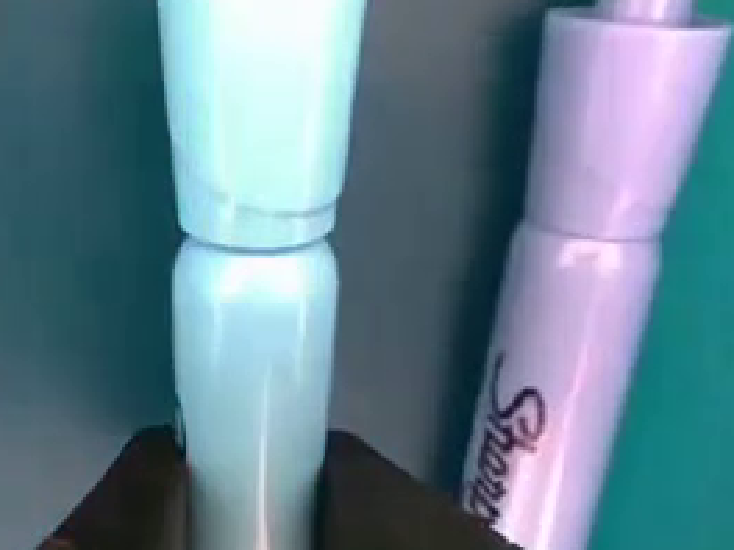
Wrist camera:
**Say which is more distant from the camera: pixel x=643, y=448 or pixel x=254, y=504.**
Pixel x=643, y=448

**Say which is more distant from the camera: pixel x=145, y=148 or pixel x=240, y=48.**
Pixel x=145, y=148

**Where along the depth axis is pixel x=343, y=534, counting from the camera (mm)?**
85 millimeters

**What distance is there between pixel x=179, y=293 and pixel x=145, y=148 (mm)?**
21 millimeters

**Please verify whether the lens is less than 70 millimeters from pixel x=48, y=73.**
No

